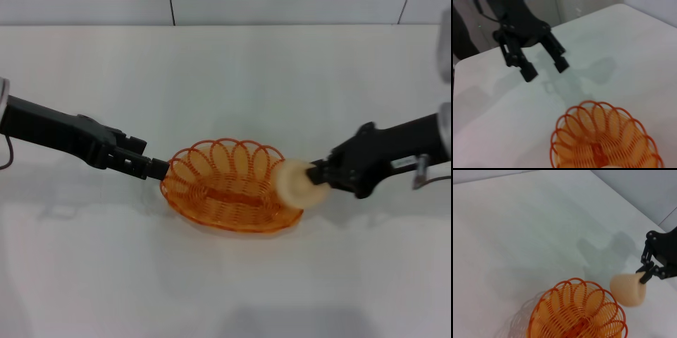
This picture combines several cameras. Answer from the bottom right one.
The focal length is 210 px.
**Question:** Which is closest to the camera between pixel x=647, y=216 and the basket at x=577, y=312?
**Answer:** The basket at x=577, y=312.

**Question:** Looking at this photo, would you say pixel x=601, y=266 is nearer to the camera than pixel x=508, y=284?
**Answer:** No.

**Question:** Assess if pixel x=508, y=206 is at a larger distance from the camera than pixel x=623, y=229.
**Answer:** No.

**Question:** How far does pixel x=549, y=262 lie from the point of view of this shot? No need to be exact.
**Answer:** About 43 cm.

